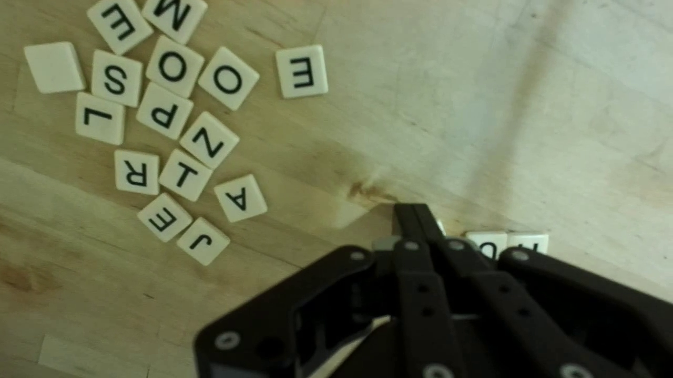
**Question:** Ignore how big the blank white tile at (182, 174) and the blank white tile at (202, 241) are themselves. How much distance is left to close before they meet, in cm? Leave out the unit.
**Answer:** 1.0

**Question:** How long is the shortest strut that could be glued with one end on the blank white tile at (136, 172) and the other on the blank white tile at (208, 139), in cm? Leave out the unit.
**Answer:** 1.3

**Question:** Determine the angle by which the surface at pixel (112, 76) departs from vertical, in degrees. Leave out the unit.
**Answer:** 89

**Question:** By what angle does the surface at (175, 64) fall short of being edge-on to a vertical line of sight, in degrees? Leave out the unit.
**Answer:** 90

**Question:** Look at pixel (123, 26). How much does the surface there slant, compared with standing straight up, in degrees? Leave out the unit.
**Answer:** 89

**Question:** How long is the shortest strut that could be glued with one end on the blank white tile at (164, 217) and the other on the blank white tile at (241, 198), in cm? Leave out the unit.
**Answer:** 1.6

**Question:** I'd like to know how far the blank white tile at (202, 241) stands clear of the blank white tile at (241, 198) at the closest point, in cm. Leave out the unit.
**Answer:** 0.8

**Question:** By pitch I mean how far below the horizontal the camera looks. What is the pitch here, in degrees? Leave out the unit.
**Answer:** 69

